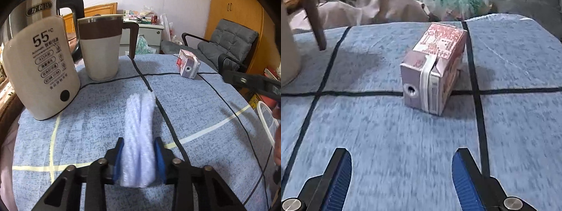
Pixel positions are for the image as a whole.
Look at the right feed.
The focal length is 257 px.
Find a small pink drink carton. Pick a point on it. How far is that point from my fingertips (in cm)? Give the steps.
Where the fingertips would meet: pixel (401, 162), depth ≈ 12.9 cm
Small pink drink carton: pixel (435, 68), depth ≈ 19.7 cm
Ahead = object depth − fingertip depth = 19.7 − 12.9 = 6.8 cm
Right of the fingertips ≈ 2.7 cm
Down from the fingertips ≈ -5.5 cm
Distance = √(ahead² + right² + down²) = √(6.8² + 2.7² + (-5.5)²) = 9.2 cm
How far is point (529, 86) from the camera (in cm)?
23.6
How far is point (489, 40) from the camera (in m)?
0.294
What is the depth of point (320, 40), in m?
0.279
